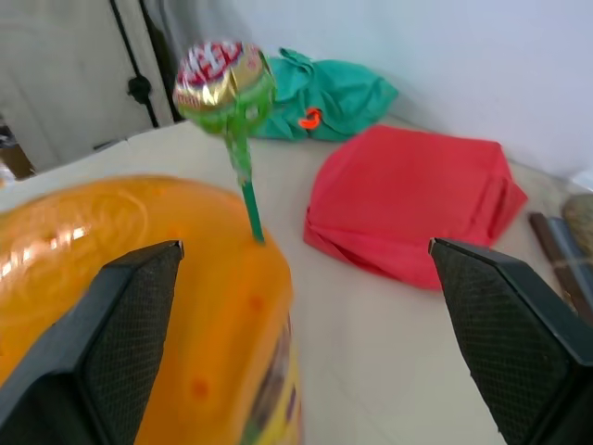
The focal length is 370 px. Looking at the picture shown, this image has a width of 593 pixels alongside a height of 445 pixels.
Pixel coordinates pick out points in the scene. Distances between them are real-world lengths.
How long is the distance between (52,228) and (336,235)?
0.308 metres

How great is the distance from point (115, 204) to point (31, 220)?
33 mm

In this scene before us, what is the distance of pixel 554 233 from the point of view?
39.8cm

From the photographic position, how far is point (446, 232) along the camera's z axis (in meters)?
0.376

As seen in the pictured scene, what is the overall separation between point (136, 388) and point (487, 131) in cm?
58.2

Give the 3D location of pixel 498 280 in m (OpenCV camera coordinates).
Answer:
(0.041, 0.012, 0.073)

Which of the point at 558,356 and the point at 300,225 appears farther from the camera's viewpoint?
the point at 300,225

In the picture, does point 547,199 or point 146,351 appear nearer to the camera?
point 146,351

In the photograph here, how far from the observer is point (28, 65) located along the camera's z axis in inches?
33.79

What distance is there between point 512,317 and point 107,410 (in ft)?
0.244

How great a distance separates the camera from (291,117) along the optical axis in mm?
583

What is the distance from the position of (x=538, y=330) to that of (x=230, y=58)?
0.330ft

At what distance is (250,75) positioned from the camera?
10.8 cm

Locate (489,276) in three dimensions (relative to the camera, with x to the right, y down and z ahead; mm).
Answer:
(41, 11, 76)

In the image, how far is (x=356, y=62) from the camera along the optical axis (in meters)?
0.674

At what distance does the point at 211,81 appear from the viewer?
10.5 centimetres

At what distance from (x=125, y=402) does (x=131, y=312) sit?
0.64 inches

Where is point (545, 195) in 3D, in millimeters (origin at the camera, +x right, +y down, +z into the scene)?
(317, -34, 453)

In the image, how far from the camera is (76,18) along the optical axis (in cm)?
84.9

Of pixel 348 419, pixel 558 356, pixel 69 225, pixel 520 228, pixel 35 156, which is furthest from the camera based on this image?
pixel 35 156

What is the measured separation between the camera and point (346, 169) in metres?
0.483

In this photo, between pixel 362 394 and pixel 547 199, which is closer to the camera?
pixel 362 394

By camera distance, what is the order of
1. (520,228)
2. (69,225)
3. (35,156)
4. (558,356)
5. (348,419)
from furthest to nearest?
(35,156)
(520,228)
(348,419)
(69,225)
(558,356)
